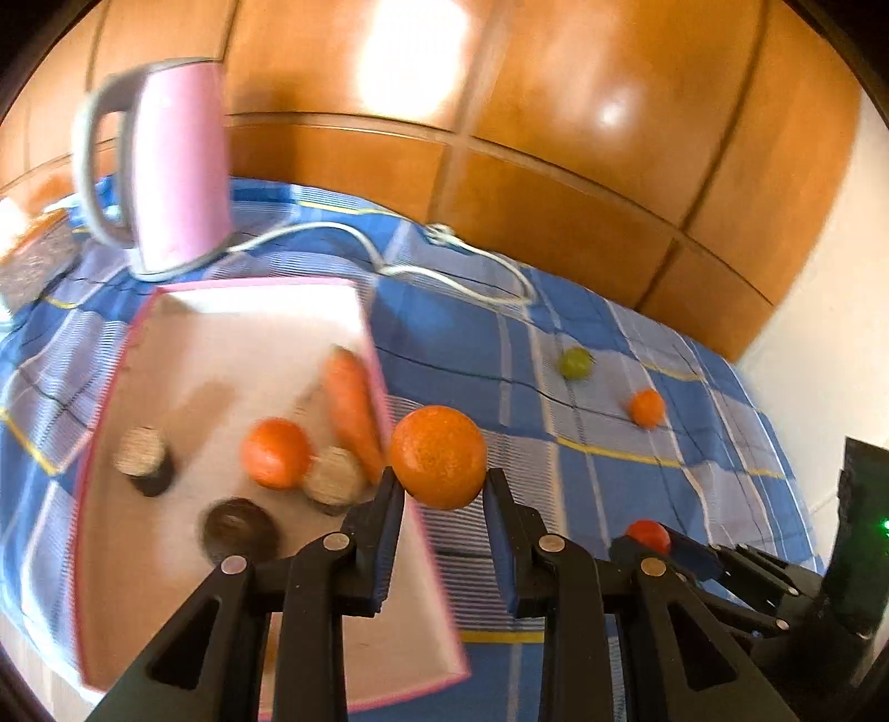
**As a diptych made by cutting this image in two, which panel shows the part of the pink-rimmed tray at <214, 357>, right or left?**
left

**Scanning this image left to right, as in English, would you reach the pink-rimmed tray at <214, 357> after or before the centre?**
before

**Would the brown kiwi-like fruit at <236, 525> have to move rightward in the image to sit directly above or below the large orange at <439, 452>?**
yes

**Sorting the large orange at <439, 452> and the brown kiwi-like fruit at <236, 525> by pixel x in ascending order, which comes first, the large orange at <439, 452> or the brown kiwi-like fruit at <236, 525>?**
the brown kiwi-like fruit

